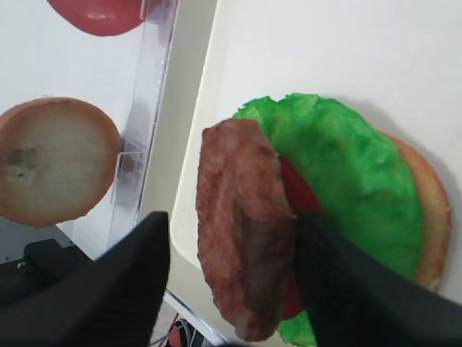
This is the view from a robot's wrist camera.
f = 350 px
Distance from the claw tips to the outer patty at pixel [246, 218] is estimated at 1.2 centimetres.
